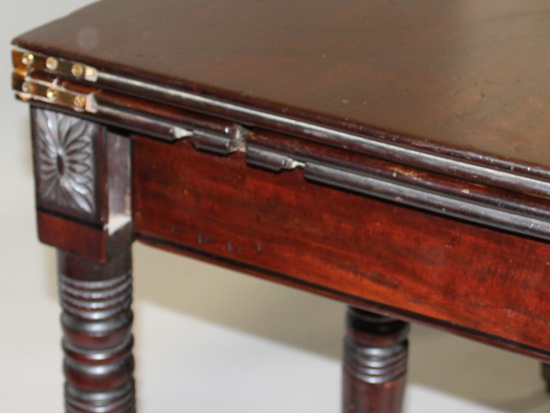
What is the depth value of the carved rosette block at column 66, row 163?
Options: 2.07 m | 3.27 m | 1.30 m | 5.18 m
1.30 m
